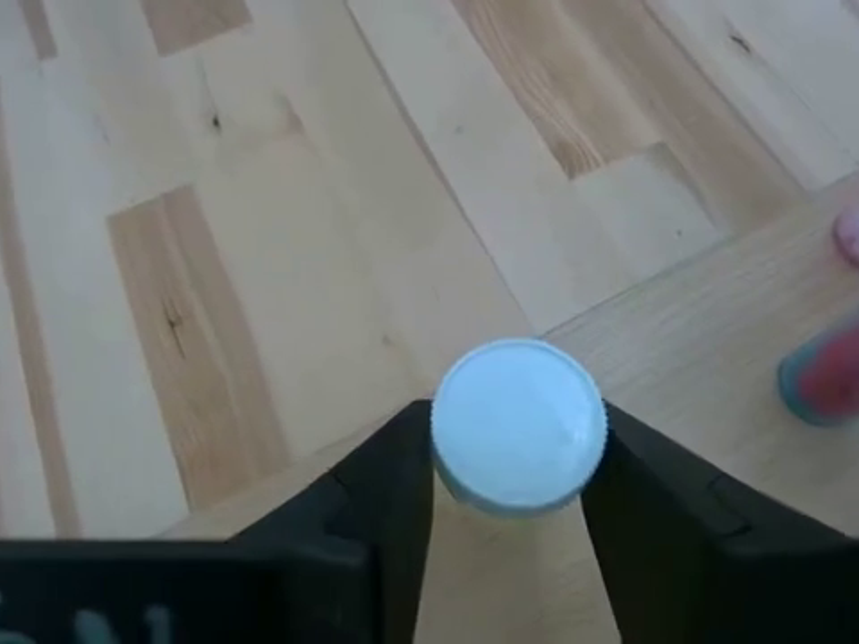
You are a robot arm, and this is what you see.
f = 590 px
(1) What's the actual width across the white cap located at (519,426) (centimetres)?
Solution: roughly 2.8 centimetres
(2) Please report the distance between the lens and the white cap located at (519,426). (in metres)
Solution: Somewhere near 0.090 metres.
